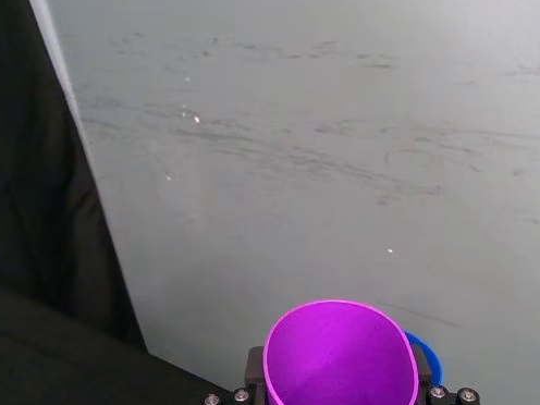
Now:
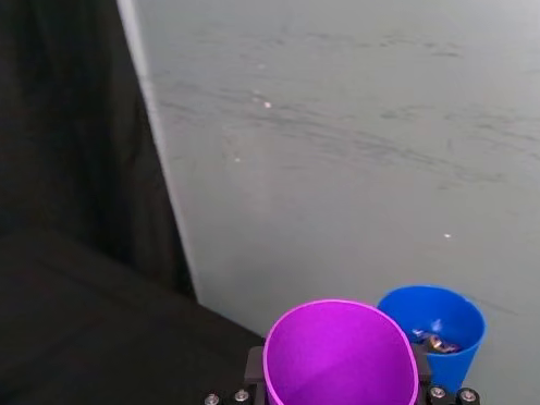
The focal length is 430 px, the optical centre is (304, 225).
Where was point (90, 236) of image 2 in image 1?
[5, 270]
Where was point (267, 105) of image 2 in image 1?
[196, 119]
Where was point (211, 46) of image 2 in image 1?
[132, 57]
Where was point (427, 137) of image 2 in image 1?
[364, 151]
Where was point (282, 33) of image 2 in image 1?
[207, 43]
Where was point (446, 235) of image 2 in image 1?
[388, 250]
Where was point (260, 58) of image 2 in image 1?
[186, 70]
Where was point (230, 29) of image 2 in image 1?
[151, 40]
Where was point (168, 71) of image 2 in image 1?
[87, 84]
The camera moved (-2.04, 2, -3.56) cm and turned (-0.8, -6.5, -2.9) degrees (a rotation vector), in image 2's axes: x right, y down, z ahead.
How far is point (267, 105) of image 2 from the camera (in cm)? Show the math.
Match in image 1: (196, 119)
Lens distortion: small
Corrected for the turn = (196, 119) rotated by (0.8, 6.5, 2.9) degrees = (252, 111)
Disparity in x = 252 − 267 = -15 px
Pixels from centre = 252 − 304 = -52 px
Depth = (focal length × move right − pixels from centre × move ahead) ÷ disparity = (430 × (-2.04) − (-52) × (-3.56)) ÷ (-15) = (-877.2 − 185.12) ÷ (-15) = -1062.32 ÷ (-15) = 70.8 cm
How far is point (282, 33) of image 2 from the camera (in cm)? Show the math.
Match in image 1: (207, 43)
Lens distortion: small
Corrected for the turn = (207, 43) rotated by (0.8, 6.5, 2.9) degrees = (266, 36)
Disparity in x = 266 − 282 = -16 px
Pixels from centre = 266 − 304 = -38 px
Depth = (focal length × move right − pixels from centre × move ahead) ÷ disparity = (430 × (-2.04) − (-38) × (-3.56)) ÷ (-16) = (-877.2 − 135.28) ÷ (-16) = -1012.48 ÷ (-16) = 63.3 cm
